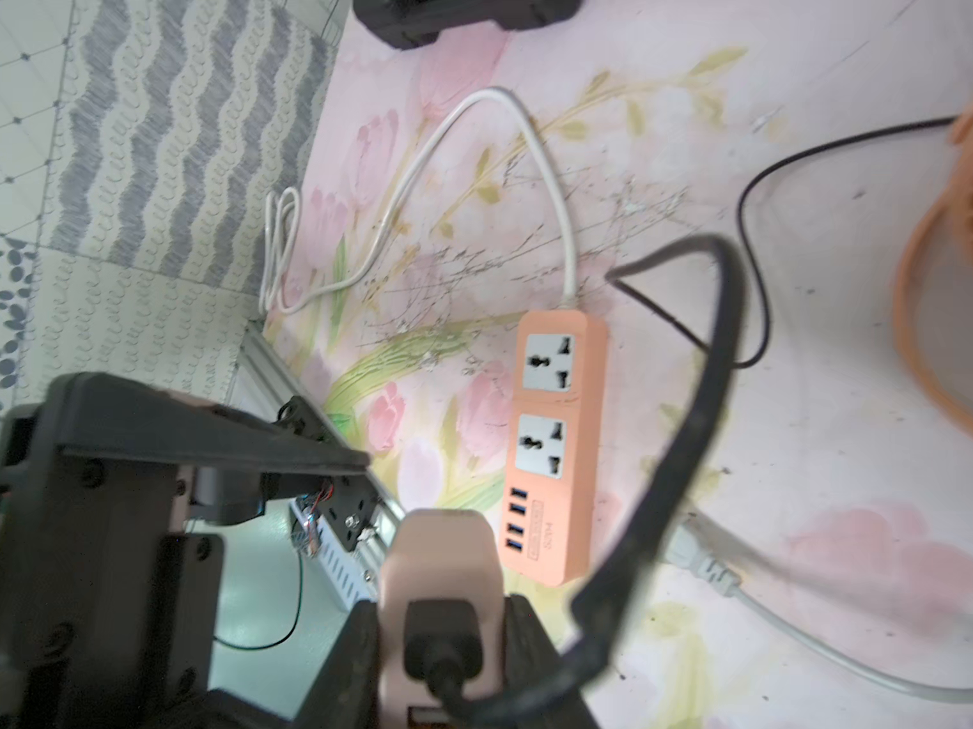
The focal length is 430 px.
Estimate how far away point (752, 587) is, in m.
0.218
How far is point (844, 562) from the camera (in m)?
0.195
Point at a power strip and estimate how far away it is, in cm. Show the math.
Position in the image: (563, 339)
Endpoints: (509, 443), (598, 451)
Span in the image = √((598 − 509)² + (451 − 443)²) = 89 px
True span ≈ 5.5 cm
Distance = focal length × true span ÷ span in the image = 430 × 5.5 ÷ 89 = 26.6 cm
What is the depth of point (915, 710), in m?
0.177
